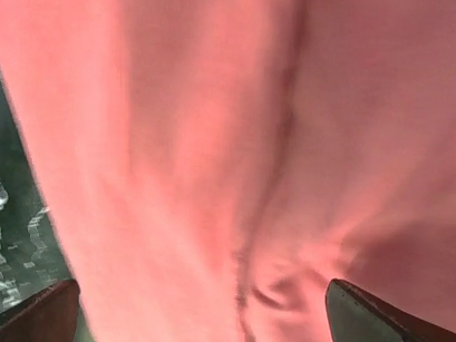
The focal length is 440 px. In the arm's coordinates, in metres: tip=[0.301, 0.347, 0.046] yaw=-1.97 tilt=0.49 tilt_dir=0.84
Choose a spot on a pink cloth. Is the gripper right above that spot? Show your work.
Pink cloth: pixel (258, 132)
Where the gripper would land: (233, 241)
Error right in the picture ≈ 0.007 m
Error up in the picture ≈ 0.048 m
Picture right, in the arm's axes = (cos(yaw), sin(yaw)) = (cos(-1.97), sin(-1.97)) = (-0.389, -0.921)
Picture up, in the arm's axes = (-sin(yaw), cos(yaw)) = (0.921, -0.389)
Move = error right × picture right + error up × picture up = 0.007 × (-0.389, -0.921) + 0.048 × (0.921, -0.389) = (0.041, -0.025) m
Goal = tip + move = (0.301, 0.347) + (0.041, -0.025) = (0.342, 0.322) m
Distance to move = √(0.041² + (-0.025)²) = 0.048 m
Lined up (within 0.02 m)? 0.048 ≥ 0.02, so no
